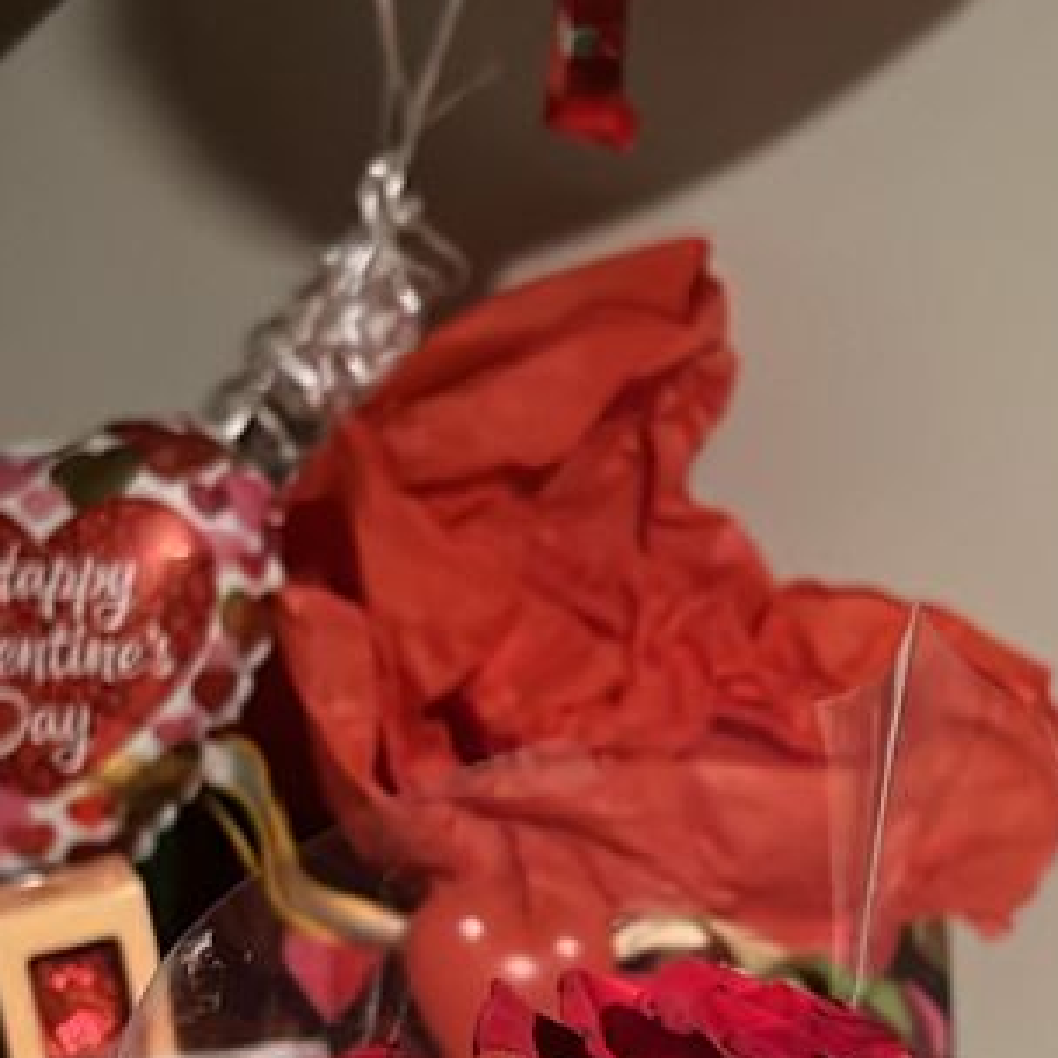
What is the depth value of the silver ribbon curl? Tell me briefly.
Roughly 4.4 feet.

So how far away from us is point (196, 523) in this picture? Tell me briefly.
I'd say 4.2 feet.

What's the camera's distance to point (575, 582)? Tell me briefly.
It's about 4.2 feet away.

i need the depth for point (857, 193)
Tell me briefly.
It's about 4.5 feet away.

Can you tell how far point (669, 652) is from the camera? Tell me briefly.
That's 4.2 feet.

